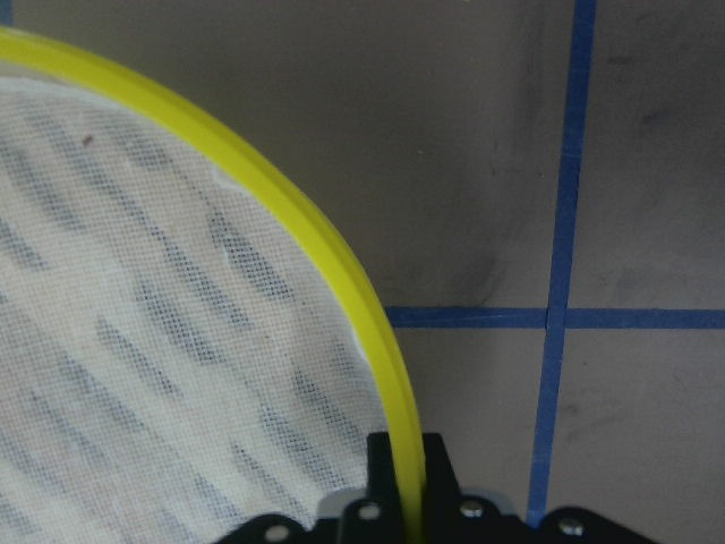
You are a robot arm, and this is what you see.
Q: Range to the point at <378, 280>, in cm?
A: Approximately 23.9 cm.
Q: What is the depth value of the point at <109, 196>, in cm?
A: Close to 18.4 cm.
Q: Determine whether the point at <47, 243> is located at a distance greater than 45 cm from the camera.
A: No
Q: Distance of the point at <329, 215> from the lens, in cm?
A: It's roughly 23.2 cm from the lens.
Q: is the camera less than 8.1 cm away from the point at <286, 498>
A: No
